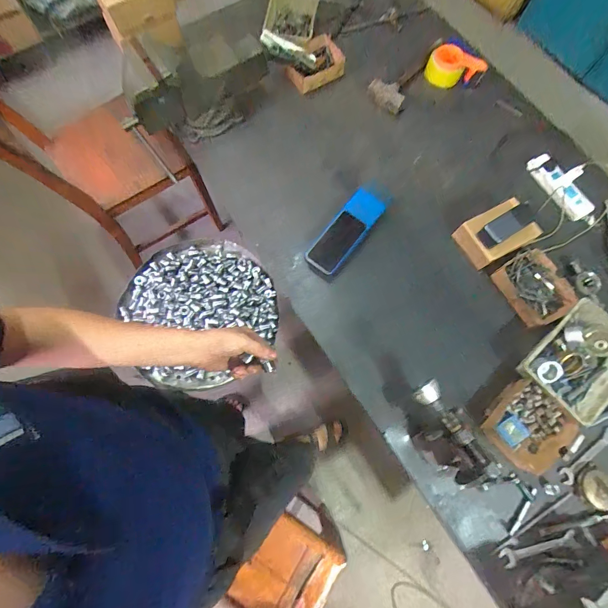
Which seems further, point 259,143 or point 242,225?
point 242,225

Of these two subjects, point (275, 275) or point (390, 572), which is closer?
point (275, 275)

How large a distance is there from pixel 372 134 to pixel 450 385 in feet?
2.746

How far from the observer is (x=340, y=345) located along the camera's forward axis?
2.772 feet

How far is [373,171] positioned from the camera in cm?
124.6

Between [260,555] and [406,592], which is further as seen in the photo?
[406,592]

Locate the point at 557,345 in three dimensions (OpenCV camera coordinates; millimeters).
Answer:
(606, 100, 789)

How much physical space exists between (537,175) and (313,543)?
1.185 meters

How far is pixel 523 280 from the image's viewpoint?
2.722ft

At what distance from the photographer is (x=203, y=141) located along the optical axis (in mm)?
964

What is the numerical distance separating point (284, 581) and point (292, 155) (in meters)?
1.260

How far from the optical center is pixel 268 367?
0.477 meters

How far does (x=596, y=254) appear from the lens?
876 millimetres

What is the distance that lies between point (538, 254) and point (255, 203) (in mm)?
949

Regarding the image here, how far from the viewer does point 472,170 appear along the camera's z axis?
98.1 centimetres

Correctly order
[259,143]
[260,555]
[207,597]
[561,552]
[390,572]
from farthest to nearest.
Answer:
[390,572]
[259,143]
[260,555]
[561,552]
[207,597]

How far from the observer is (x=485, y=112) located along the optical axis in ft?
3.289

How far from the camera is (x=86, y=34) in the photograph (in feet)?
4.341

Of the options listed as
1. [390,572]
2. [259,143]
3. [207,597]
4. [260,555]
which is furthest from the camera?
[390,572]

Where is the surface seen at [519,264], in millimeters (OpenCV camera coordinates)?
(544, -99, 834)

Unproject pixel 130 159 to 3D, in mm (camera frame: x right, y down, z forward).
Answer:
(-576, -482, 1097)

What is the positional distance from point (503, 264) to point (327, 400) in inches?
31.78

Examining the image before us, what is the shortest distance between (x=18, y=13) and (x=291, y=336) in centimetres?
201.6
